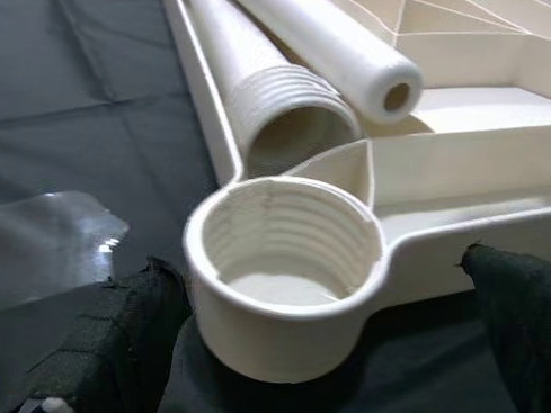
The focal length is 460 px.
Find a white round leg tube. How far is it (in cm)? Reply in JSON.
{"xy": [372, 74], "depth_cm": 17.5}
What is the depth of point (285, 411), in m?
0.136
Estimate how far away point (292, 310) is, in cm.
11.5
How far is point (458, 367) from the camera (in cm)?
15.4
